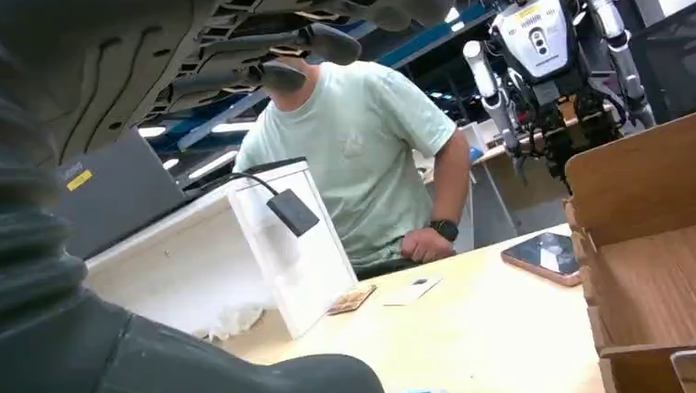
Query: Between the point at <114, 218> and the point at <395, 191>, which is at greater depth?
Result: the point at <395, 191>
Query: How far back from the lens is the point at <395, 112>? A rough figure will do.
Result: ~96 centimetres
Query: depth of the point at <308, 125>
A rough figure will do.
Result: ~103 centimetres
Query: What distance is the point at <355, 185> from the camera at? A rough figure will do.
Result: ~102 centimetres
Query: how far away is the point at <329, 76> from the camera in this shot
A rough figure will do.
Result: ~101 centimetres
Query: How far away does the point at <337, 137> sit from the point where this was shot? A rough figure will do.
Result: ~101 centimetres
